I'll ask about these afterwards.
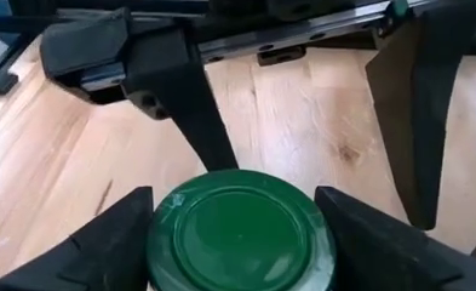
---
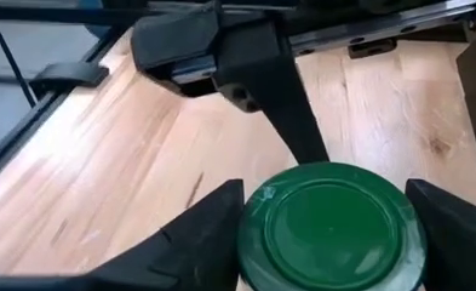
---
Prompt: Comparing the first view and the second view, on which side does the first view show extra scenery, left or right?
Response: Right

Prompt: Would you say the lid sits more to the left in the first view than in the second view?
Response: Yes

